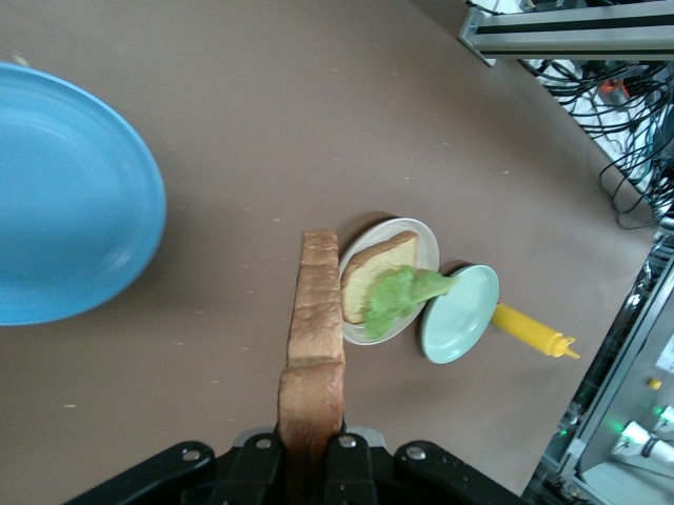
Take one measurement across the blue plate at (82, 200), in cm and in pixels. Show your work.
Real span ≈ 18.4 cm
Edge pixels: (82, 91), (82, 310)
Span in the image = 310 - 91 = 219 px
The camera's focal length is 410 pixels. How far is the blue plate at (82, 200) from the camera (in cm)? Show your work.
Distance = focal length * real span / span in the image = 410 * 18.4 / 219 = 34.4 cm
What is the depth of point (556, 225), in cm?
90.0
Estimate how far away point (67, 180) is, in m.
0.331
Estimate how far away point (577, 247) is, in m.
1.011
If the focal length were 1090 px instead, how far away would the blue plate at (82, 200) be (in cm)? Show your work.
Distance = focal length * real span / span in the image = 1090 * 18.4 / 219 = 91.6 cm
